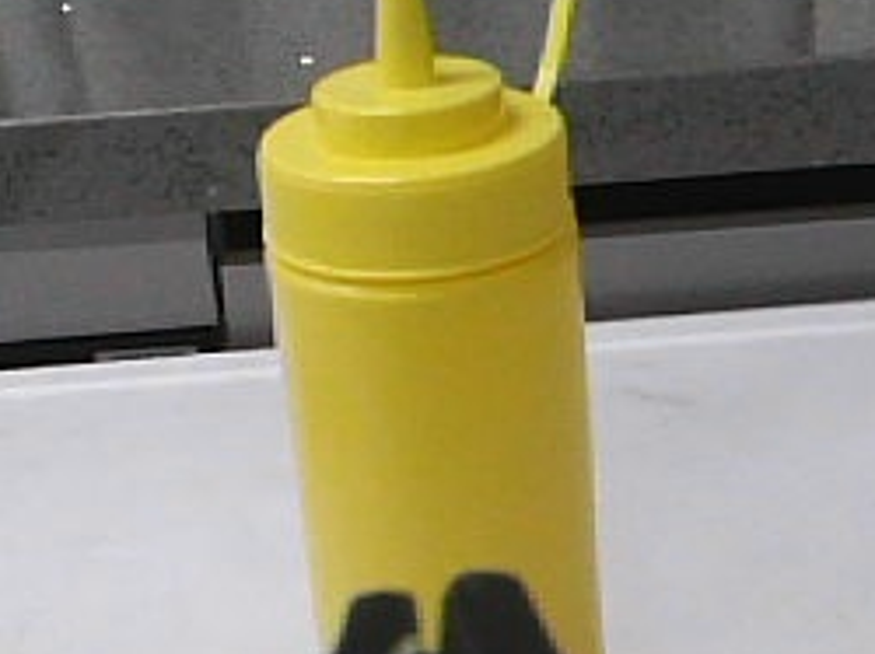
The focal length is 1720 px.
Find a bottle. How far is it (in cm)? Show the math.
Pixel: (418, 180)
Edges: (266, 254), (577, 258)
Size in pixels = sqrt((577 - 266)^2 + (258 - 254)^2) = 311 px
Actual size: about 6.0 cm
Depth = focal length * actual size / size in pixels = 1720 * 6.0 / 311 = 33.2 cm
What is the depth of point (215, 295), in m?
0.641
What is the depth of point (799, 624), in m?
0.448
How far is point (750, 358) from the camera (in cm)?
59.1
